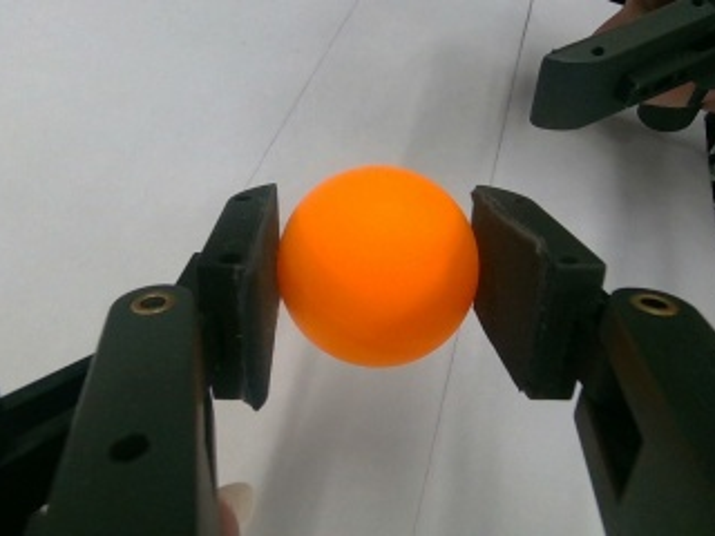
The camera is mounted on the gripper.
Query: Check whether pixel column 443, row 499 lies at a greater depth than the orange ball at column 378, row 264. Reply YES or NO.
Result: YES
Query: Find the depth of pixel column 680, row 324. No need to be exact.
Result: 3 in
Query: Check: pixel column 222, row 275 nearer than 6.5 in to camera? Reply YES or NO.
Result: YES
